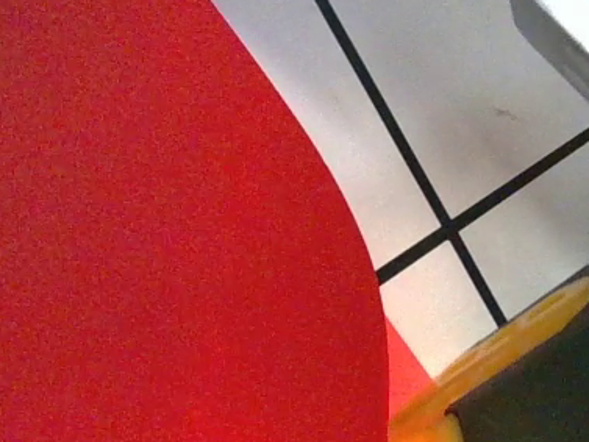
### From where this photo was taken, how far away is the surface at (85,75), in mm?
The surface at (85,75) sits 140 mm from the camera.

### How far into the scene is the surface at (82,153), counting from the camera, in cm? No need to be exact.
The distance between the lens and the surface at (82,153) is 14 cm.

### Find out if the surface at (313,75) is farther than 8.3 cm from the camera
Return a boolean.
true

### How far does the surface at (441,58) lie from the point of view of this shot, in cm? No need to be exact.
The range from the camera to the surface at (441,58) is 18 cm.

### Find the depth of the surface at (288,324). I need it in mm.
The surface at (288,324) lies at roughly 146 mm from the camera.

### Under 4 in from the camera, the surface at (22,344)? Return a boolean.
false

